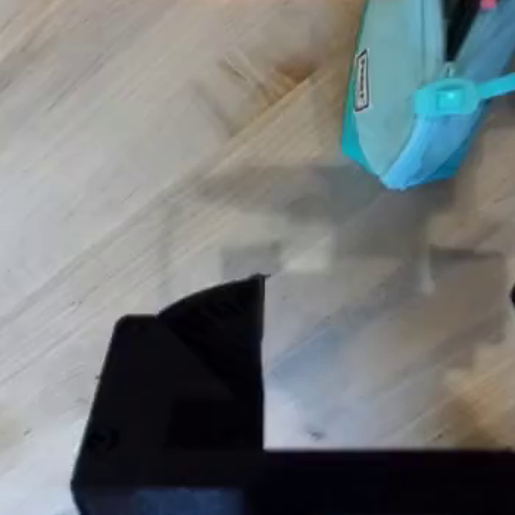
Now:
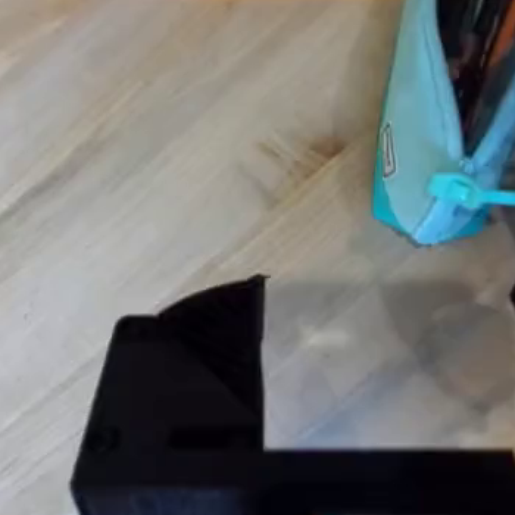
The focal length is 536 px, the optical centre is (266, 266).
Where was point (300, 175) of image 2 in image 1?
[264, 101]
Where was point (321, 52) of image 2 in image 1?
out of view
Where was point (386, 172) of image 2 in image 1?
[358, 106]
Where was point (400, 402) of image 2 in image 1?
[357, 347]
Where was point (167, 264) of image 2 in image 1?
[115, 194]
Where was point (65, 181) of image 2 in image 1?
out of view
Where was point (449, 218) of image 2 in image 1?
[422, 165]
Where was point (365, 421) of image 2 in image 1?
[320, 365]
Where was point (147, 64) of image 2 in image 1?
out of view
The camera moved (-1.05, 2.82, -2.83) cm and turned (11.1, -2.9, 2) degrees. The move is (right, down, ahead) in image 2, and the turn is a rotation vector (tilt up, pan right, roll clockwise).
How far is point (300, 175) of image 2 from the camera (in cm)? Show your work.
Same point in image 1: (264, 101)
Lens distortion: small
With the camera's turn undone = (264, 101) rotated by (-11.1, 2.9, -2) degrees = (287, 209)
Disparity in y = 209 - 175 = 34 px
Pixels from centre = 209 - 266 = -57 px
Depth = (focal length · move down - pixels from centre · move ahead) / disparity = (536 · 2.82 - (-57) · (-2.83)) / 34 = (1511.52 - 161.31) / 34 = 1350.21 / 34 = 39.7 cm
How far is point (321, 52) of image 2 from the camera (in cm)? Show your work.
Same point in image 1: out of view, so can't triangulate
Depth ≈ 41.2 cm
